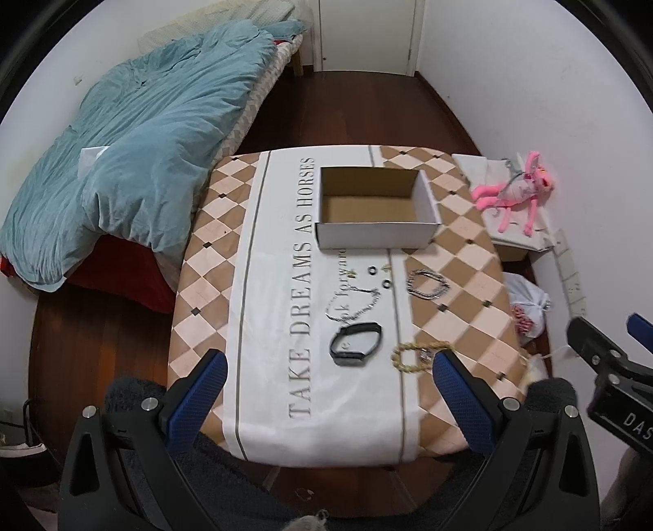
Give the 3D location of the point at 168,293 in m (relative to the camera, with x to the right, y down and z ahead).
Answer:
(-0.379, 0.038, 0.508)

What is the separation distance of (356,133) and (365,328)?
1.261 m

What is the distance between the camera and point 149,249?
39.2 centimetres

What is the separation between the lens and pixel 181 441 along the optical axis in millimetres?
64

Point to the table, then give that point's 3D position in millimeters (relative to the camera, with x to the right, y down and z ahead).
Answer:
[278,409], at (-66, 175, 297)

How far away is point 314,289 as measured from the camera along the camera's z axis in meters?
0.369

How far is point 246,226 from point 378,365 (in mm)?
316

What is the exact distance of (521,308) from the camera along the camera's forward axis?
0.615m

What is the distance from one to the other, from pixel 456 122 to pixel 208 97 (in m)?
1.482

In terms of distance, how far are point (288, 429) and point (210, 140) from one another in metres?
0.581

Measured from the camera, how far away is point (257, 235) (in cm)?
41.2

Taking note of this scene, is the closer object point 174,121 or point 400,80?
point 174,121

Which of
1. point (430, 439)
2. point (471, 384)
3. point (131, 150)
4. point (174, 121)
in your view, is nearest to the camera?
point (471, 384)

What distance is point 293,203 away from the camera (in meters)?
0.440

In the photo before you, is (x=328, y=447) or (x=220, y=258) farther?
(x=220, y=258)

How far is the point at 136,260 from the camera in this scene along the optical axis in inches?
16.76

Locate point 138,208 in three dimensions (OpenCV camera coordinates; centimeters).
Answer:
(-32.3, -11.9, 32.6)

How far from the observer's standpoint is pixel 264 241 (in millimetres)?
407

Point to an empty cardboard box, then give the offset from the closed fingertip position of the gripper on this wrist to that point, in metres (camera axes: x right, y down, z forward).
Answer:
(376, 235), offset (0.070, -0.096, 0.227)
